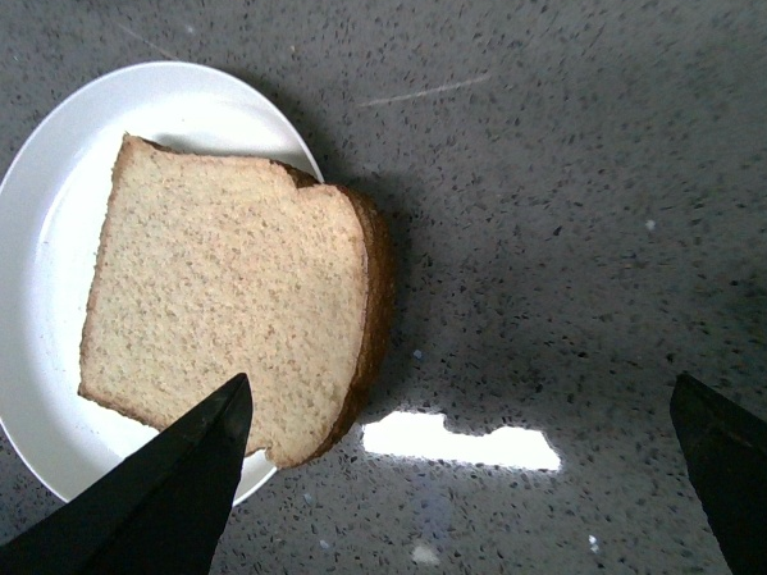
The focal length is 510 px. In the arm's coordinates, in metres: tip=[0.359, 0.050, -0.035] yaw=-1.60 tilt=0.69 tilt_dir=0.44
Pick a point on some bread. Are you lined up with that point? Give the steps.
Bread: at (240, 264)
Spot straight below the gripper: (512, 359)
Error right in the picture ≈ -0.089 m
Error up in the picture ≈ 0.031 m
Picture right, in the arm's axes = (cos(yaw), sin(yaw)) = (cos(-1.60), sin(-1.60)) = (-0.029, -1.000)
Picture up, in the arm's axes = (-sin(yaw), cos(yaw)) = (1.000, -0.029)
Move = error right × picture right + error up × picture up = -0.089 × (-0.029, -1.000) + 0.031 × (1.000, -0.029) = (0.034, 0.088) m
Target = tip + move = (0.359, 0.050) + (0.034, 0.088) = (0.393, 0.138) m
Distance to move = √(0.034² + 0.088²) = 0.094 m
Lined up (within 0.02 m)? 0.094 ≥ 0.02, so no
